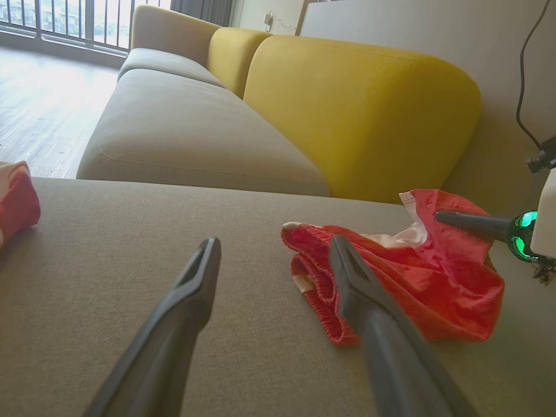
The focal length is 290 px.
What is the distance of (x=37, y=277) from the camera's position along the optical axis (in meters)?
0.21

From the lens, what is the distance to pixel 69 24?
2595mm

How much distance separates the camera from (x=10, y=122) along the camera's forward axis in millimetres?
1219

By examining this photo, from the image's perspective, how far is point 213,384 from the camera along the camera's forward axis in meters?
0.18

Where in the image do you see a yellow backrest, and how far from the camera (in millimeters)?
[360, 116], 690 millimeters

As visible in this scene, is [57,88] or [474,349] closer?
[474,349]

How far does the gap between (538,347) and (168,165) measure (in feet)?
2.02

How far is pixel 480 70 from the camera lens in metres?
0.73

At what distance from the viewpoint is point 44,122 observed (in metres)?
1.32

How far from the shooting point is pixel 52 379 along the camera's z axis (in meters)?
0.16

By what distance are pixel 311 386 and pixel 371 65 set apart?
718 millimetres

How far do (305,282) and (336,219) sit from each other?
0.17 m

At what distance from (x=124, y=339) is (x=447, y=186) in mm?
835

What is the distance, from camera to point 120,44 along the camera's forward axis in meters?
2.83

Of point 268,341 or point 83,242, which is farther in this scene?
point 83,242

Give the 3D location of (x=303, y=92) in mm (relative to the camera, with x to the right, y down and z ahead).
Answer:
(82, -383, 924)

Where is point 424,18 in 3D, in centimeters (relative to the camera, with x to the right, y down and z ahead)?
(47.5, -61.5, 89.0)
